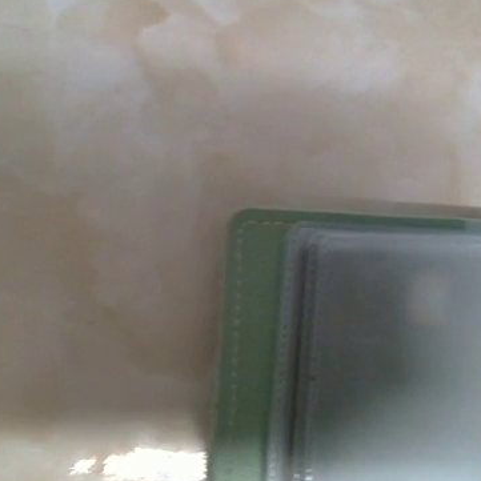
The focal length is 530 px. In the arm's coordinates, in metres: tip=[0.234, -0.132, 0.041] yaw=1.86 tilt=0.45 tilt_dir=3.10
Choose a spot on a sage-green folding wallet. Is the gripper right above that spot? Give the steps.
Sage-green folding wallet: pixel (251, 361)
Going straight down, the gripper lands at: (212, 385)
Offset right in the image ≈ 0.009 m
Offset up in the image ≈ 0.006 m
Image right, in the arm's axes = (cos(yaw), sin(yaw)) = (cos(1.86), sin(1.86)) = (-0.285, 0.958)
Image up, in the arm's axes = (-sin(yaw), cos(yaw)) = (-0.958, -0.285)
Move = offset right · image right + offset up · image up = 0.009 · (-0.285, 0.958) + 0.006 · (-0.958, -0.285) = (-0.008, 0.007) m
Goal = tip + move = (0.234, -0.132) + (-0.008, 0.007) = (0.226, -0.125) m
Distance to move = √((-0.008)² + 0.007²) = 0.011 m
Lined up (within 0.02 m)? 0.011 < 0.02, so yes
